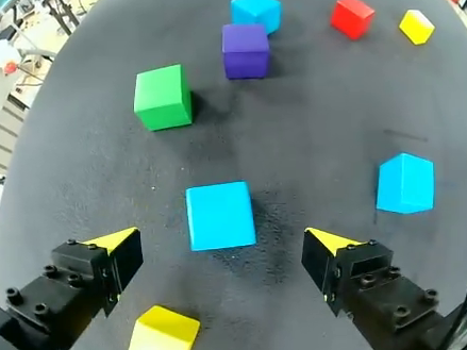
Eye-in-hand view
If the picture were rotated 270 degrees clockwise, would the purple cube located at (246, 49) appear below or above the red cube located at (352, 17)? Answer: Below.
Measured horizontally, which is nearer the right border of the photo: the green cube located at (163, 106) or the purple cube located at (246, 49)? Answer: The purple cube.
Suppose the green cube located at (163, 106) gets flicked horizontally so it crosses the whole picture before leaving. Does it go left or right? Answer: Right.
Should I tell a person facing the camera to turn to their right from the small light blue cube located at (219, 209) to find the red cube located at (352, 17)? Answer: No.
